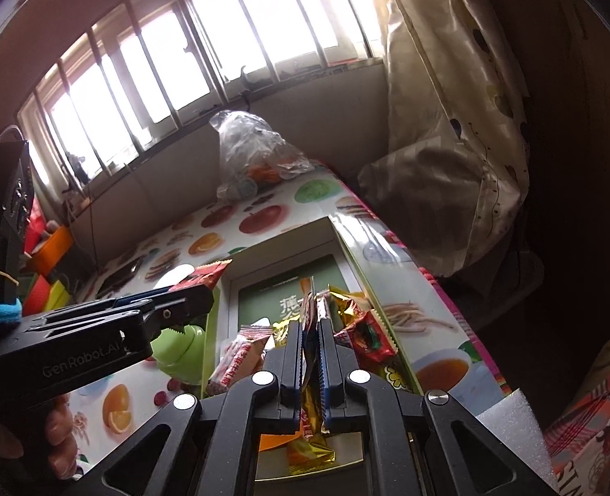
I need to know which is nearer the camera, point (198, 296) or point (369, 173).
point (198, 296)

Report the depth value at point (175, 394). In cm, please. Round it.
roughly 20 centimeters

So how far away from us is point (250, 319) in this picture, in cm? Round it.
roughly 25 centimeters

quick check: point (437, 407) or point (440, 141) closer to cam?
point (437, 407)

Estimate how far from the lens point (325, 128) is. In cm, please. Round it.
roughly 62 centimeters

